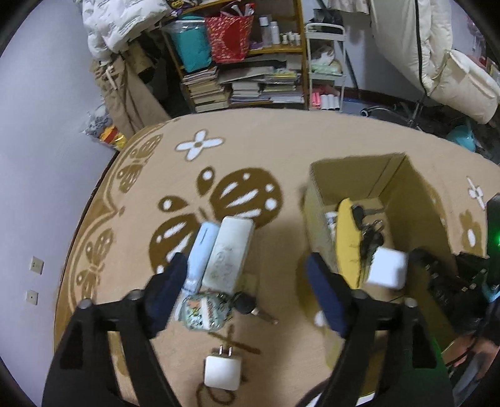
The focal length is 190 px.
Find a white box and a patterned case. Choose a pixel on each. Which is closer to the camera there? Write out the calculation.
White box: at (230, 250), depth ≈ 26.4 cm
Patterned case: at (203, 313), depth ≈ 21.9 cm
Compare the depths: 21.9 < 26.4
Closer: patterned case
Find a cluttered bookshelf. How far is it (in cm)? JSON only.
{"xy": [244, 79], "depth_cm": 91.0}
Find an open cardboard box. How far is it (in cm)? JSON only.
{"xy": [352, 174], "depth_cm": 21.6}
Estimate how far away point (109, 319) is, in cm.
5.4
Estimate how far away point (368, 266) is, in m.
0.205
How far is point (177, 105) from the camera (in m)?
1.104
